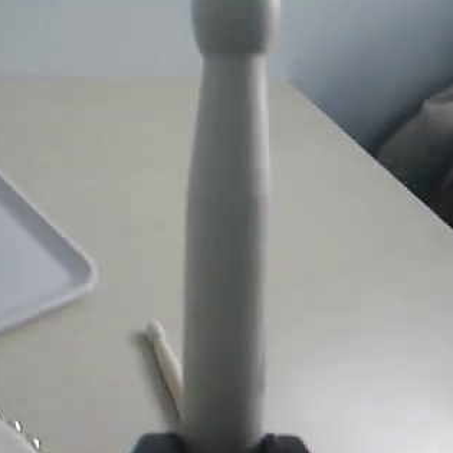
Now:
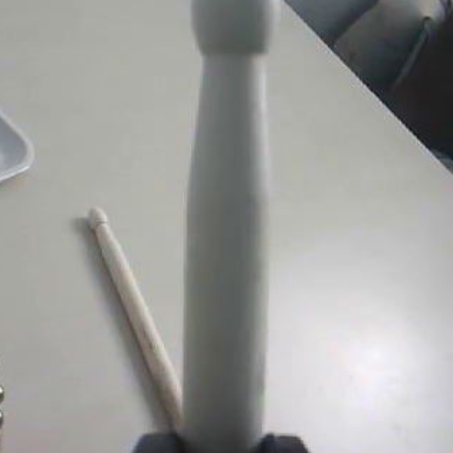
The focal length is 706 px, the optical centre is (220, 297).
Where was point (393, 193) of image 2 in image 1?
[441, 295]
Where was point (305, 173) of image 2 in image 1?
[353, 279]
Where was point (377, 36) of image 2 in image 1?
[420, 143]
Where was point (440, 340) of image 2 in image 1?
out of view
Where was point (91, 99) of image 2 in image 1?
[149, 221]
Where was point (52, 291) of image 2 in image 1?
[112, 403]
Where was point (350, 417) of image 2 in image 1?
out of view
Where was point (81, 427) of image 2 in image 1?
out of view
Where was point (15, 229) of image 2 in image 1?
[79, 345]
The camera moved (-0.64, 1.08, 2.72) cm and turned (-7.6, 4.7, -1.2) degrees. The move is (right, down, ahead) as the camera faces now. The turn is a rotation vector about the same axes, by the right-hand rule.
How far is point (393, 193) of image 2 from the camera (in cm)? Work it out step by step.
In image 1: (441, 295)
Lens distortion: small
Without the rotation = (441, 295) rotated by (7.6, -4.7, 1.2) degrees = (381, 206)
Disparity in y = 206 - 193 = 13 px
Pixels from centre = 206 - 297 = -91 px
Depth = (focal length × move down - pixels from centre × move ahead) / disparity = (706 × 1.08 - (-91) × 2.72) / 13 = (762.48 - (-247.52)) / 13 = 1010 / 13 = 77.7 cm
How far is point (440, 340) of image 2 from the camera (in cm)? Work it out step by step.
In image 1: out of view, so can't triangulate
Depth ≈ 65.8 cm
